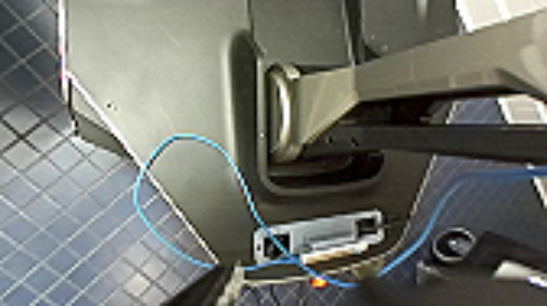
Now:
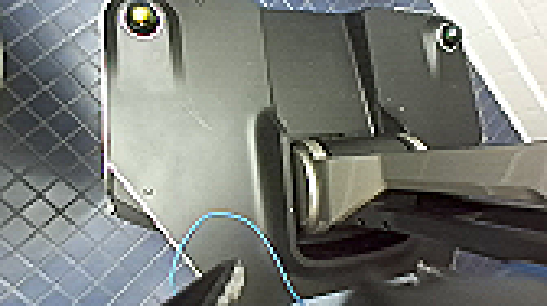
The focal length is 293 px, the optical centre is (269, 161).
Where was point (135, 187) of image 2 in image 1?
[96, 100]
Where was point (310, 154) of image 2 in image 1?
[286, 77]
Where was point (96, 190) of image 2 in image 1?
[60, 116]
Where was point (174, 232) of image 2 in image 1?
[138, 150]
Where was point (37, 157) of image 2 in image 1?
out of view
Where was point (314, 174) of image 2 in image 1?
[288, 97]
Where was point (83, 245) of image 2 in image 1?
[48, 173]
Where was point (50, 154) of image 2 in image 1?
[8, 74]
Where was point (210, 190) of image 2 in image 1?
[178, 111]
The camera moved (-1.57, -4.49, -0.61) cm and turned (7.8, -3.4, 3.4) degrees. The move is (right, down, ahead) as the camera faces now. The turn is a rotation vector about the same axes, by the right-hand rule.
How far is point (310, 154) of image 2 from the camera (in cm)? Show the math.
Match in image 1: (286, 77)
Lens distortion: small
Corrected for the turn = (286, 77) rotated by (-7.8, 3.4, -3.4) degrees = (299, 117)
Parallax in y = 117 - 154 = -37 px
Pixels from centre = 117 - 161 = -44 px
Depth = (focal length * move down - pixels from centre * move ahead) / parallax = (293 * (-4.49) - (-44) * (-0.61)) / (-37) = (-1315.57 - 26.84) / (-37) = -1342.41 / (-37) = 36.3 cm
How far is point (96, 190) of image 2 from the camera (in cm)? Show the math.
Match in image 1: (60, 116)
Lens distortion: small
Corrected for the turn = (60, 116) rotated by (-7.8, 3.4, -3.4) degrees = (86, 169)
Parallax in y = 169 - 190 = -21 px
Pixels from centre = 169 - 161 = 8 px
Depth = (focal length * move down - pixels from centre * move ahead) / parallax = (293 * (-4.49) - 8 * (-0.61)) / (-21) = (-1315.57 - (-4.88)) / (-21) = -1310.69 / (-21) = 62.4 cm
